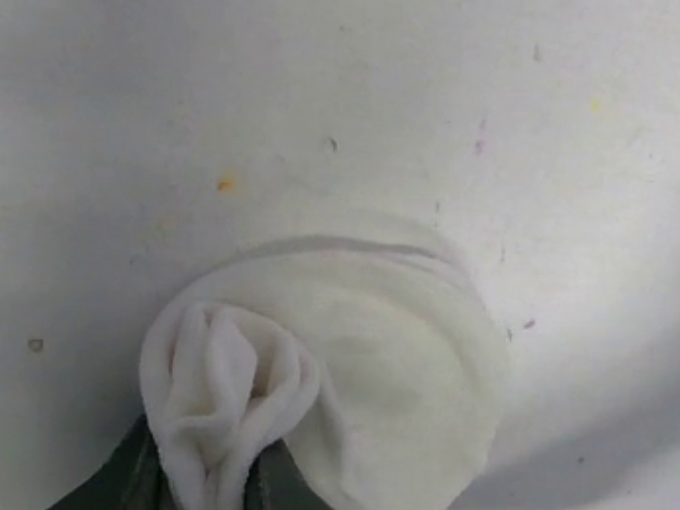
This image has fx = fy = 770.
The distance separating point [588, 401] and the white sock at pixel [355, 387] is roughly 9.1 centimetres.
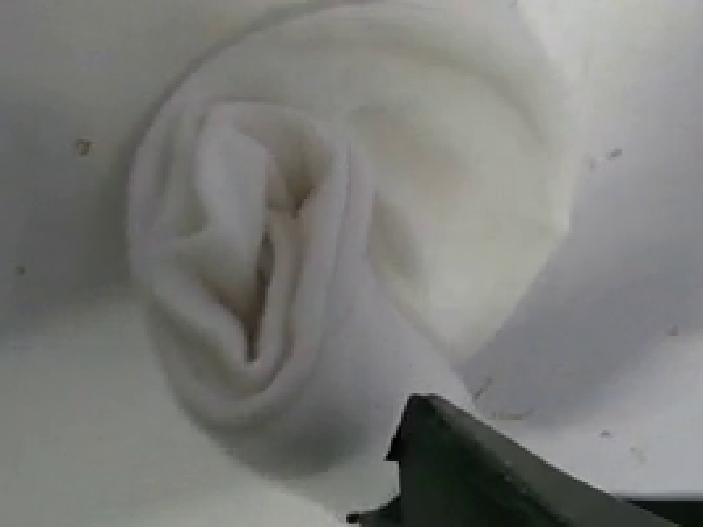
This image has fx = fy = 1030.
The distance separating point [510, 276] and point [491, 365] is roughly 3.0 centimetres.
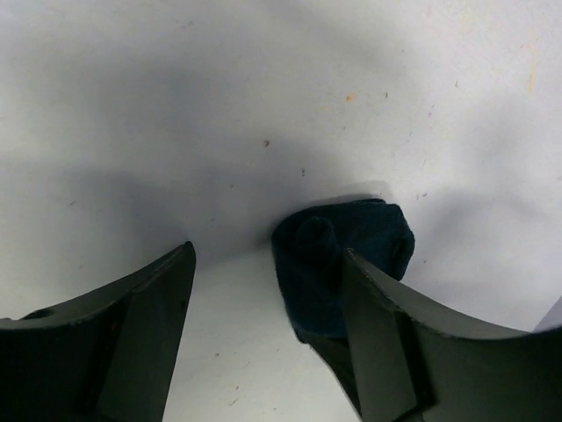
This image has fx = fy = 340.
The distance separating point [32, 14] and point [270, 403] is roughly 26.2 centimetres.
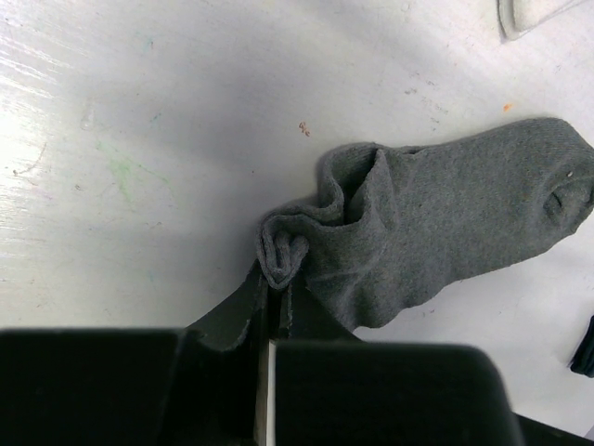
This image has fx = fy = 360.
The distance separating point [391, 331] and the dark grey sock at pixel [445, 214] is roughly 7.6 centimetres.
